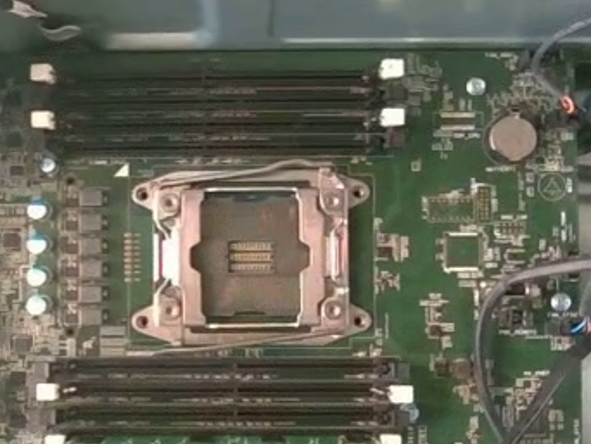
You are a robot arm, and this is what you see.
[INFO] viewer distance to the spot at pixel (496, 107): 31 cm
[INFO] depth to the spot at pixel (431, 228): 31 cm
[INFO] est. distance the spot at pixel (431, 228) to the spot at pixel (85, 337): 16 cm
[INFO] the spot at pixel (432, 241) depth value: 31 cm
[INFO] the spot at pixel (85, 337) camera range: 29 cm
